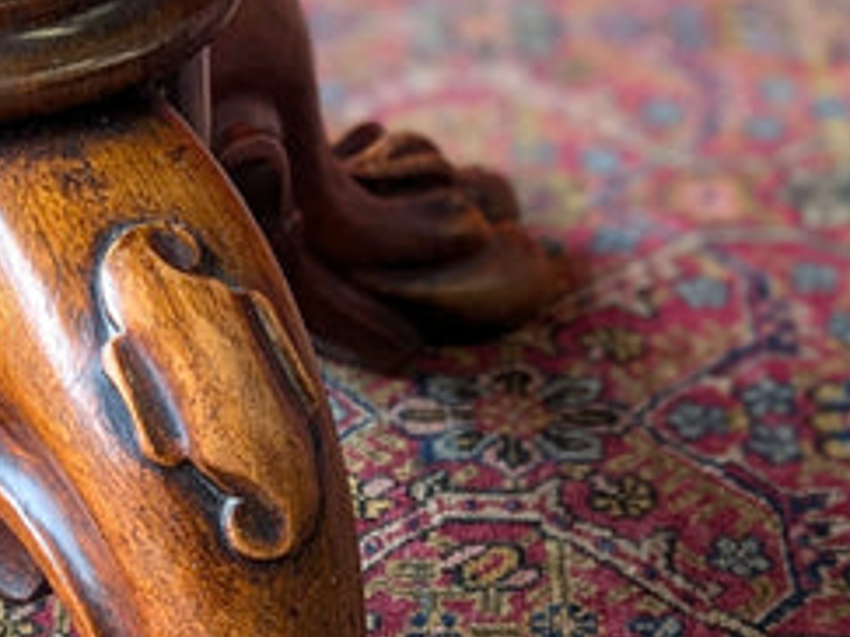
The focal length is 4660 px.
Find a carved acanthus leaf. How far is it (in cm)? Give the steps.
Position in the image: (215, 386)
Endpoints: (127, 232), (299, 547)
Span in pixels = √((299 - 127)² + (547 - 232)²) = 359 px
Real span ≈ 9.0 cm
Depth = focal length · real span / span in pixels = 4660 · 9.0 / 359 = 116.8 cm
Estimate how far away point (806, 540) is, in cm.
149.4
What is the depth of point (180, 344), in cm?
116.7
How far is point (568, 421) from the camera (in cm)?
155.1
